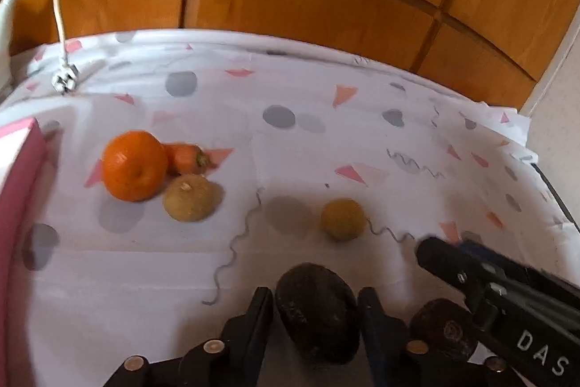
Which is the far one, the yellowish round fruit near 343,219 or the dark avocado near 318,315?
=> Farther: the yellowish round fruit
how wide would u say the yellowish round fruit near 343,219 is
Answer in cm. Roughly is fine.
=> About 3 cm.
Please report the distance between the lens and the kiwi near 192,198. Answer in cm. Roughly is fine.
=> About 13 cm.
